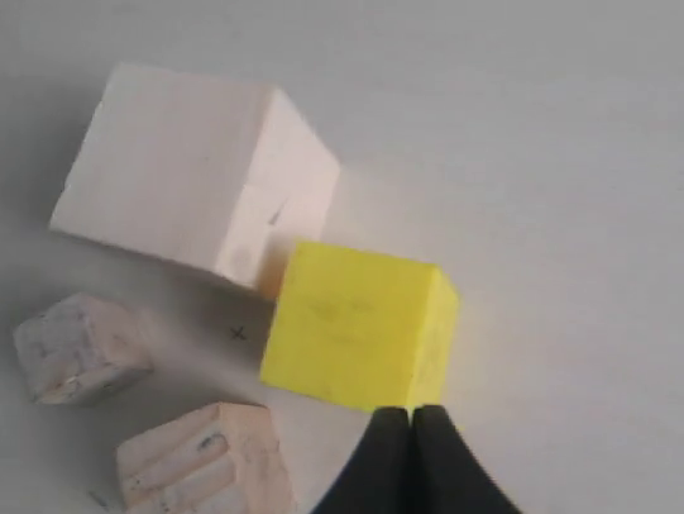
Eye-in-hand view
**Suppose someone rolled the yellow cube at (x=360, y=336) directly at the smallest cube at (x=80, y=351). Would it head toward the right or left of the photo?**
left

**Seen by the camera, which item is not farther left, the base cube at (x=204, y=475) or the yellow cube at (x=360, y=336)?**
the yellow cube

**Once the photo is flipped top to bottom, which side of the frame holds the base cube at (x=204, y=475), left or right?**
left

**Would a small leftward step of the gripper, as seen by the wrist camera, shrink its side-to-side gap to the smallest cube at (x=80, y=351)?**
yes

